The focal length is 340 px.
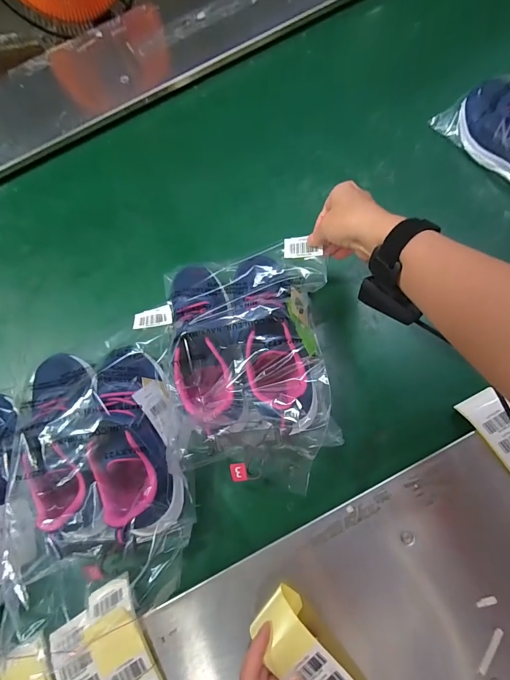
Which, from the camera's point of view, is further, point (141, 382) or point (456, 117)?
point (456, 117)

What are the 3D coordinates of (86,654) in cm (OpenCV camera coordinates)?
(-18.6, 34.9, 32.9)

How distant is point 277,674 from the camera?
27.1 cm

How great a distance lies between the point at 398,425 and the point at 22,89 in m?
0.926

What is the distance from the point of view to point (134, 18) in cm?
79.4

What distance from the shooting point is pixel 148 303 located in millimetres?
532

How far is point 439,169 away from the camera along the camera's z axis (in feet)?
1.866

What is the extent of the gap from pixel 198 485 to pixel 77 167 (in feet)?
1.963

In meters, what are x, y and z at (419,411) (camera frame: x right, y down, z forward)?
(0.216, 0.098, 0.423)

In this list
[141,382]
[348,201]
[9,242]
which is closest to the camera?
[348,201]

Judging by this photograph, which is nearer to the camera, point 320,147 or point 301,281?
point 301,281

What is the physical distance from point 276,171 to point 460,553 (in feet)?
2.096

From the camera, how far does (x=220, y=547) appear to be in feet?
1.254

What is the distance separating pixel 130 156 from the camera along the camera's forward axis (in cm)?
66.1

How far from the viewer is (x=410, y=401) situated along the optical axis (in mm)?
432

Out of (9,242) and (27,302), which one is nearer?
(27,302)

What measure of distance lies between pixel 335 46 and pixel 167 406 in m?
0.721

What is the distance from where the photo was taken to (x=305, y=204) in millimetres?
578

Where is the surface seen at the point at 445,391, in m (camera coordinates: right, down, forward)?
(0.243, 0.070, 0.412)

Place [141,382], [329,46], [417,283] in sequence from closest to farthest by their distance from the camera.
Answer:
1. [417,283]
2. [141,382]
3. [329,46]

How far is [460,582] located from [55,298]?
739 millimetres

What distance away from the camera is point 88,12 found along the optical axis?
0.828 m

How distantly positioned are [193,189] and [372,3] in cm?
51.8
